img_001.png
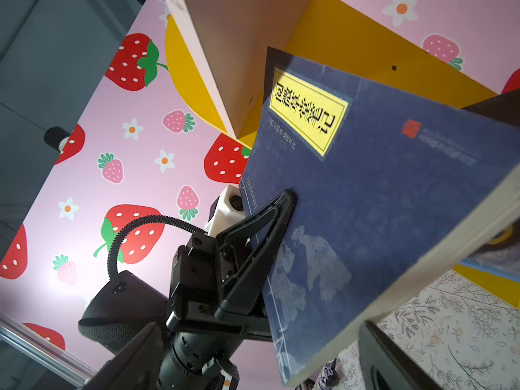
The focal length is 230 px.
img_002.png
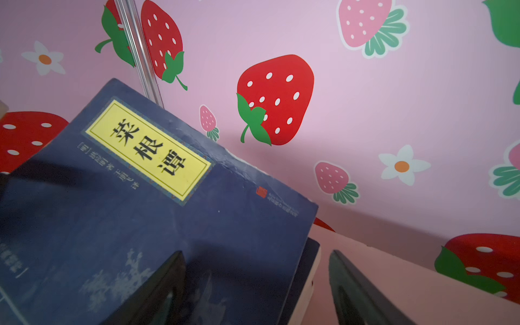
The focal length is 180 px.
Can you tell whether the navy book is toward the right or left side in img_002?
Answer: Left.
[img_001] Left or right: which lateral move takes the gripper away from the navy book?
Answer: Left.
